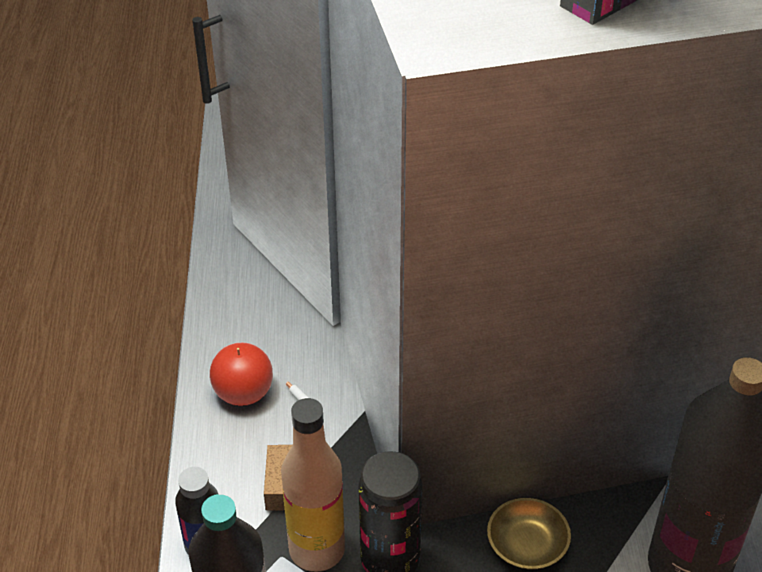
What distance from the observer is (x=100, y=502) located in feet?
8.075

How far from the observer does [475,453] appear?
4.242 ft

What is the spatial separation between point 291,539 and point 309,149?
42.4 cm

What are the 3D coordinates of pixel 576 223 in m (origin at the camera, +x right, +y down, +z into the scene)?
(0.169, -0.054, 1.087)

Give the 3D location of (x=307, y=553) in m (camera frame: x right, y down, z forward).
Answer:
(-0.076, 0.276, 1.300)

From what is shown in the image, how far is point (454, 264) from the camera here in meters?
1.089

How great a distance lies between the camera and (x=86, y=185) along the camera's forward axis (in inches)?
122.93

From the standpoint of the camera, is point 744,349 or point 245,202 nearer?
point 744,349

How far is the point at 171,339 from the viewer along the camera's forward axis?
276.1cm

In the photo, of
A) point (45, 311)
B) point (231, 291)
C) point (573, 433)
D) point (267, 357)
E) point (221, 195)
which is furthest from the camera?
point (45, 311)

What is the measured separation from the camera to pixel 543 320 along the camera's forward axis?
1169 mm

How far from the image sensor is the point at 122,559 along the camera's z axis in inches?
93.33

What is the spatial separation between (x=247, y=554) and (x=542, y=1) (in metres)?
0.551

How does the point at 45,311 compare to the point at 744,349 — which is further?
the point at 45,311

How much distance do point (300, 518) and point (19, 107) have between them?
2372mm

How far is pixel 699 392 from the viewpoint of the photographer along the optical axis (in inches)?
51.44

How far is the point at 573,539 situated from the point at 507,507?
78 mm
